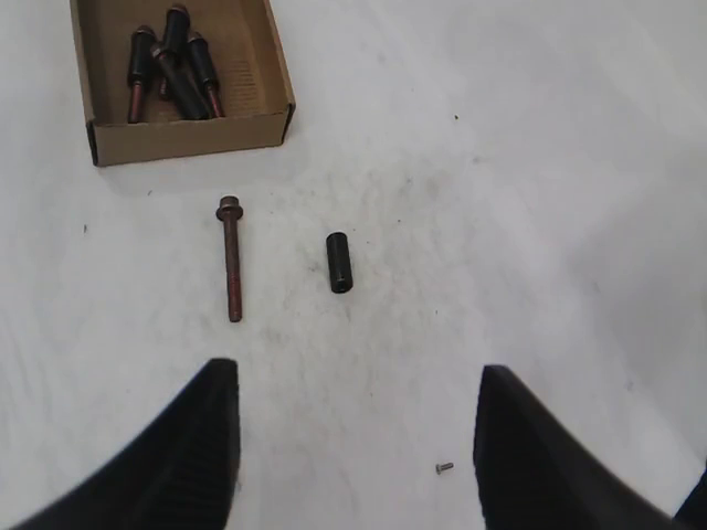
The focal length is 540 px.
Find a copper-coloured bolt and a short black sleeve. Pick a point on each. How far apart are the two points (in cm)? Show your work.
Copper-coloured bolt: at (231, 260), depth: about 32.6 cm
Short black sleeve: at (340, 263), depth: about 34.5 cm
Gap in the image plane: about 6.5 cm
Depth gap = 34.5 - 32.6 = 1.9 cm
Total distance = sqrt(gap in the image plane^2 + depth gap^2) = sqrt(6.5^2 + 1.9^2) = 6.8 cm
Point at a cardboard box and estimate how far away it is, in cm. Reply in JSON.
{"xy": [186, 135], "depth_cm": 34.5}
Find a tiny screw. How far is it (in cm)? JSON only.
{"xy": [445, 467], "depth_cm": 33.6}
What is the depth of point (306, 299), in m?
0.35
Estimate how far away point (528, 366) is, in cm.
37.7
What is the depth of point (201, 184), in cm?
36.6
